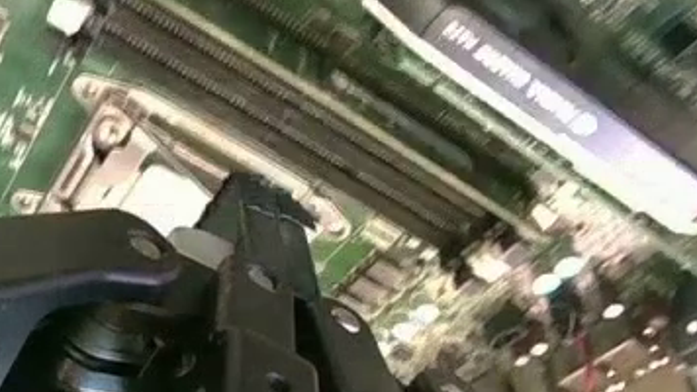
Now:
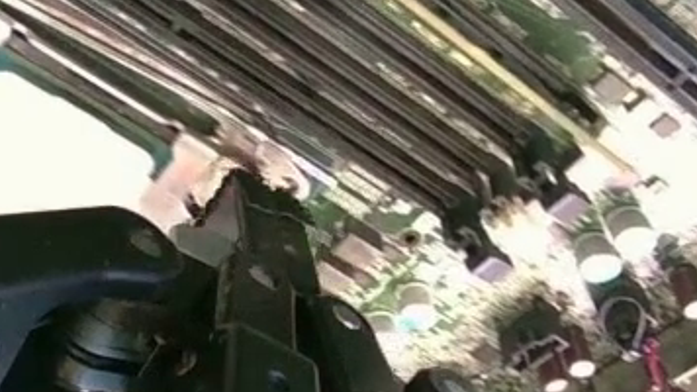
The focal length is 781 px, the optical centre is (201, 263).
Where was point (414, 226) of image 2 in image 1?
[421, 255]
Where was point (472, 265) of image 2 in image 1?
[458, 283]
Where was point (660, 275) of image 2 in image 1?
[594, 284]
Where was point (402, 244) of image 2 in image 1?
[413, 266]
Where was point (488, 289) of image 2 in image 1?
[472, 296]
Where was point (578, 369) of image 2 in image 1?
[537, 349]
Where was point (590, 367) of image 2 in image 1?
[545, 348]
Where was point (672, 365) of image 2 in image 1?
[600, 347]
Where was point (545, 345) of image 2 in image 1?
[513, 333]
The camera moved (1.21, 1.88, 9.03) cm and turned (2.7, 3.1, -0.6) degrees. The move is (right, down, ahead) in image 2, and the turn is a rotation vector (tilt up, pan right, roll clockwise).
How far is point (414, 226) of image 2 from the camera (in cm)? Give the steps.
In image 1: (421, 255)
Lens distortion: small
Without the rotation = (421, 255) rotated by (-2.7, -3.1, 0.6) degrees = (376, 294)
Shift in y = 294 - 226 = 68 px
Pixels from centre = 294 - 263 = 31 px
Depth = (focal length * move down - pixels from centre * move ahead) / shift = (781 * 1.88 - 31 * 9.03) / 68 = (1468.28 - 279.93) / 68 = 1188.35 / 68 = 17.5 cm
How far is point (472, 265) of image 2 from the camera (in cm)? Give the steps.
In image 1: (458, 283)
Lens distortion: small
Without the rotation = (458, 283) rotated by (-2.7, -3.1, 0.6) degrees = (412, 322)
Shift in x = 412 - 472 = -60 px
Pixels from centre = 412 - 201 = 211 px
Depth = (focal length * move right - pixels from centre * move ahead) / shift = (781 * 1.21 - 211 * 9.03) / (-60) = (945.01 - 1905.33) / (-60) = -960.32 / (-60) = 16.0 cm
